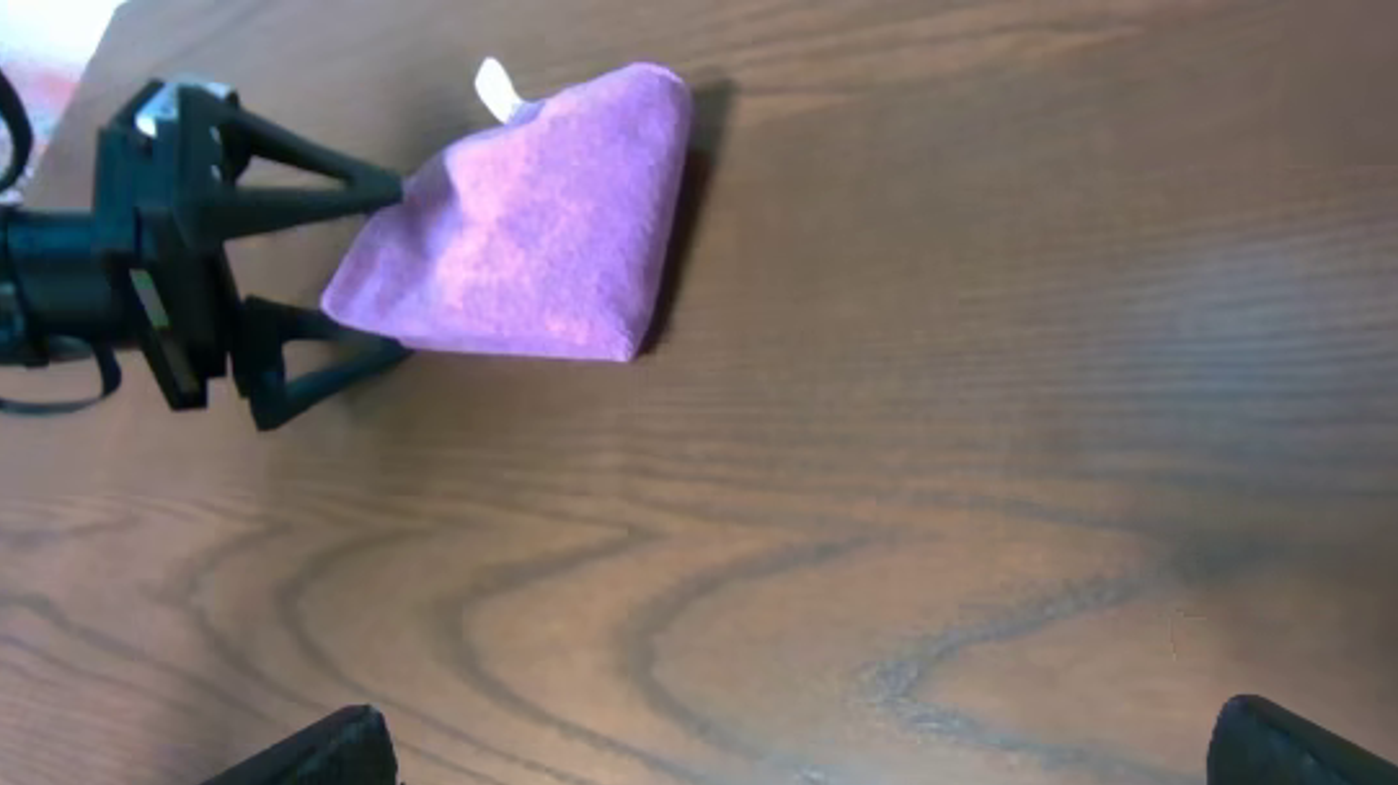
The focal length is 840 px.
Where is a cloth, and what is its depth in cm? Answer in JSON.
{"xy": [502, 267], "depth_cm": 33.2}
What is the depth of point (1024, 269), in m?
0.273
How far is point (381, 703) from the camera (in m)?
0.341
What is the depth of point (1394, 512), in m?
0.205
